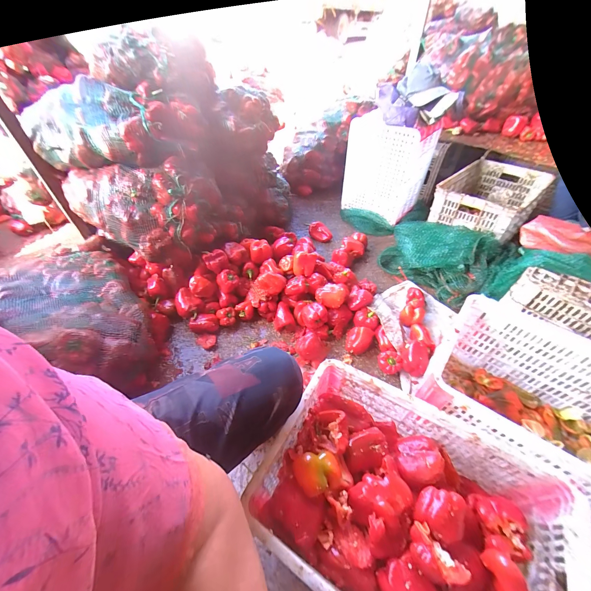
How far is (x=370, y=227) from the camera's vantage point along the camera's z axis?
4.926 ft

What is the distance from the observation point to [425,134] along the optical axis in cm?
125.8

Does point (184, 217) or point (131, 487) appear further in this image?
point (184, 217)

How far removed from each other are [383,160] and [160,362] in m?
1.36

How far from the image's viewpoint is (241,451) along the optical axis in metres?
0.42

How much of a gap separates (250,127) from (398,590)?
1491mm

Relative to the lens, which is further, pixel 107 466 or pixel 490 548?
pixel 490 548

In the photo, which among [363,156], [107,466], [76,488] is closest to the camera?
[76,488]

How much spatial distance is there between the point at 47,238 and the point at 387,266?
5.897 feet

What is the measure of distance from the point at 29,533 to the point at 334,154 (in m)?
2.02

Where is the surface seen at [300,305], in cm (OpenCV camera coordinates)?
(2.1, 3.8, 103.7)

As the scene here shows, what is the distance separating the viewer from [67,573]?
11.7 centimetres

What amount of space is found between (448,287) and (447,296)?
0.138 ft

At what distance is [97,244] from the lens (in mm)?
1108

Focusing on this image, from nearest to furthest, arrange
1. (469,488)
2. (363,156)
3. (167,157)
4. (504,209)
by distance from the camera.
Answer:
(469,488) → (167,157) → (504,209) → (363,156)

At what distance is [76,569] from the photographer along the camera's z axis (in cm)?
12.2

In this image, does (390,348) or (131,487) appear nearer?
(131,487)

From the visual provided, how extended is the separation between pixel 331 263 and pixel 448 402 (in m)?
0.73

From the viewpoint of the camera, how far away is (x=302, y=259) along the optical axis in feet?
3.46

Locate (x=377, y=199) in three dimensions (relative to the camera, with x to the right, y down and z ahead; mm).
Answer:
(453, -531, 1465)

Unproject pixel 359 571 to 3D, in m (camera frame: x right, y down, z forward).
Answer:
(0.112, 0.485, 0.468)

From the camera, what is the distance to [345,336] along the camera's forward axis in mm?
1004

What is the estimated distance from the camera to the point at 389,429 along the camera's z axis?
2.206ft
